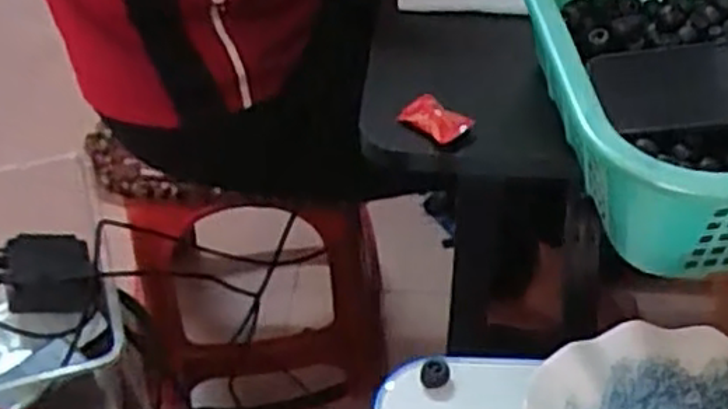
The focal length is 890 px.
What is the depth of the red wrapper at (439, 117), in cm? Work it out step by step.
Endpoints: (407, 104), (462, 137)
Physical size ≈ 4.1 cm
Size in pixels = sqrt((462 - 407)^2 + (137 - 104)^2) = 64 px
Distance from the camera = focal length * physical size / size in pixels = 890 * 4.1 / 64 = 57.0 cm
